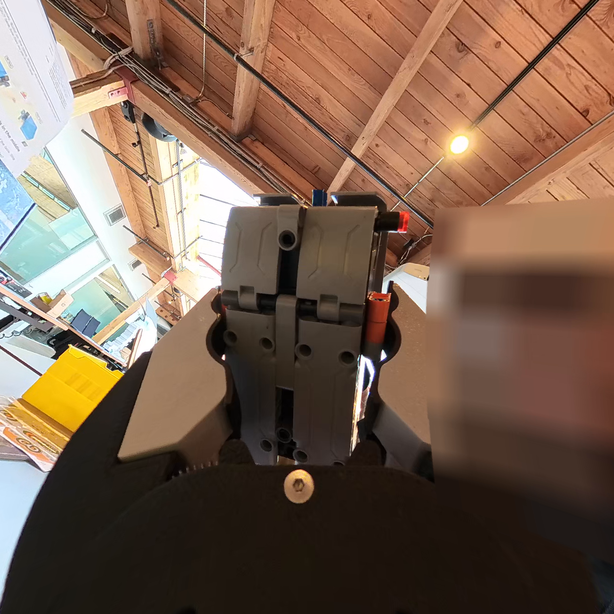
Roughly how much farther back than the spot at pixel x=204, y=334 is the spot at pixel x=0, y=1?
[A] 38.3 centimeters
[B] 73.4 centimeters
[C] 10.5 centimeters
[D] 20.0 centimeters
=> D
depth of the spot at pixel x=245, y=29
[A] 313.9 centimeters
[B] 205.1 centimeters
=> B
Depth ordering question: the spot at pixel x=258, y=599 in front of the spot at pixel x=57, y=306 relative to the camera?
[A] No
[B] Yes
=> B
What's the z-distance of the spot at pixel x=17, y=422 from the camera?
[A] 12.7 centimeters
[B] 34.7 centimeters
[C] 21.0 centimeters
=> B
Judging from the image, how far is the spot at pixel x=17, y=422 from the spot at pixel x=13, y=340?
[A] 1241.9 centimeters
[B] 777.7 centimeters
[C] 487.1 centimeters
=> C
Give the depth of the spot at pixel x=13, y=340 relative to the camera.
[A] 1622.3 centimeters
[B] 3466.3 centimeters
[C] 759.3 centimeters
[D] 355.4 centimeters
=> D
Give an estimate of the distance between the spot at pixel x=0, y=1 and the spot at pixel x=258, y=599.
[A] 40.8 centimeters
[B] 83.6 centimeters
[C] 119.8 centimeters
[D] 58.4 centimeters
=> D
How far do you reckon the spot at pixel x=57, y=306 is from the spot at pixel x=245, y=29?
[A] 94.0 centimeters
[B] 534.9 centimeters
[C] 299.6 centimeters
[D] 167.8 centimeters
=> C
